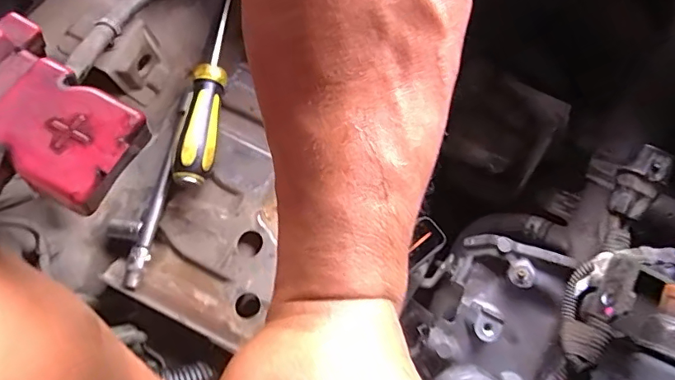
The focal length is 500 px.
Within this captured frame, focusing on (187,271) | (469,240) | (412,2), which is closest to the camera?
(412,2)

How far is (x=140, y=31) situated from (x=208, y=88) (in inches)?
2.72

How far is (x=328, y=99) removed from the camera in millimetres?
183

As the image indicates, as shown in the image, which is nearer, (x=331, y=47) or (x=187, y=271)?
(x=331, y=47)

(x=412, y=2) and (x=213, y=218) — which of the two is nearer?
(x=412, y=2)

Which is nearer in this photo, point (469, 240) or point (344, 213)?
point (344, 213)

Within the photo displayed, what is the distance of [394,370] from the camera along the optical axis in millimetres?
184

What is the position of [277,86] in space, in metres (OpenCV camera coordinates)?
(-0.024, -0.041, 0.194)

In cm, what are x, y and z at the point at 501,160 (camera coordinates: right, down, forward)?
(15.1, -2.8, 45.5)

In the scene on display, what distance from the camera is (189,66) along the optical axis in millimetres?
444

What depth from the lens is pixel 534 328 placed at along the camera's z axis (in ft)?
1.095

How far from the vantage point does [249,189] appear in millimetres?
425

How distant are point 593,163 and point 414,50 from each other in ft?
0.945

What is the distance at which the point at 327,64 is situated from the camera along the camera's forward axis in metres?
0.180

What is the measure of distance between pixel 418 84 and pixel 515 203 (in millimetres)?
317

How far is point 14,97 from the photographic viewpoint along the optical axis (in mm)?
205

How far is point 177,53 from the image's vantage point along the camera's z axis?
43.1cm

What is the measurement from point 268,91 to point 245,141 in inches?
9.51

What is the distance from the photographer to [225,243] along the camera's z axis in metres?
0.413

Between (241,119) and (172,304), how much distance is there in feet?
0.532

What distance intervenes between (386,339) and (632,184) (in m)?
0.204

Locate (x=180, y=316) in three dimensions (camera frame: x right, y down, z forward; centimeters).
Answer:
(-12.1, 9.6, 39.8)

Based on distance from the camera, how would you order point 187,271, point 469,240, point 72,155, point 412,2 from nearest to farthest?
point 412,2
point 72,155
point 469,240
point 187,271
